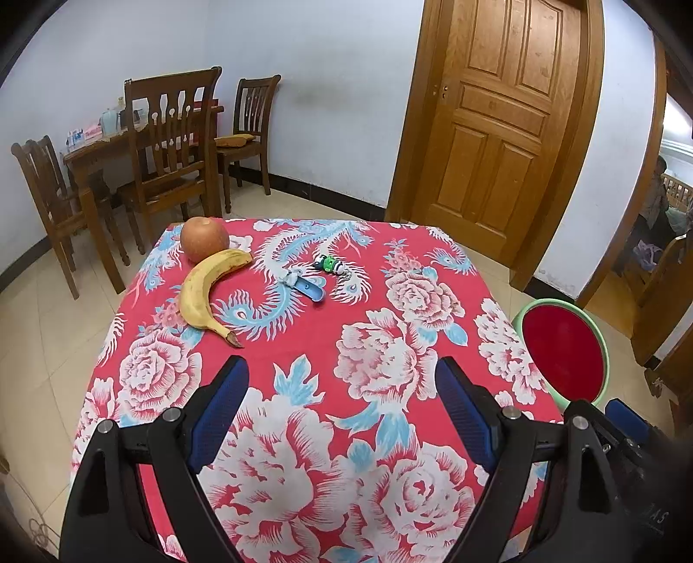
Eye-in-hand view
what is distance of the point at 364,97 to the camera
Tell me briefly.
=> That's 1.249 m.
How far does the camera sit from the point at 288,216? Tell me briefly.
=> Its depth is about 1.661 m.
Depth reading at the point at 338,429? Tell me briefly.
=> Somewhere near 0.216 m.
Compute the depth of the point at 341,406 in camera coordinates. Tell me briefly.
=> About 0.234 m.
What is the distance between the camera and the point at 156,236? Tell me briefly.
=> Somewhere near 0.953 m.
